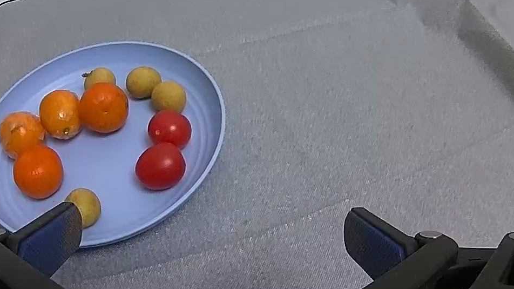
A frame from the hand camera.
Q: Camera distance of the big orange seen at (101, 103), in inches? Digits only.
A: 11.5
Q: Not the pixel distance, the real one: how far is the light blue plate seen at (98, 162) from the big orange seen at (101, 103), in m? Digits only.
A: 0.043
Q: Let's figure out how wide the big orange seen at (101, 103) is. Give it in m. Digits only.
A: 0.038
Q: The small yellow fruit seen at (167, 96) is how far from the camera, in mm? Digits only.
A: 305
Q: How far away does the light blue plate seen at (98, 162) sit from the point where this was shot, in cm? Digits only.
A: 29.1
